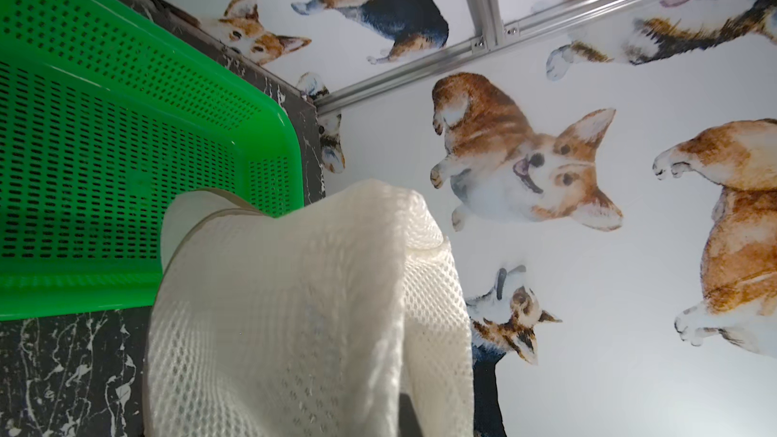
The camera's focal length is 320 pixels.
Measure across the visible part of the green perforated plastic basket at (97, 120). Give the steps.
Real size ≈ 26.7 cm
Edge pixels: (123, 4), (123, 307)
Size in pixels = 307 − 4 = 303 px
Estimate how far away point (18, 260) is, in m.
0.285
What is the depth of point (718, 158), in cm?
50.6
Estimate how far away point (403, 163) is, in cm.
73.4
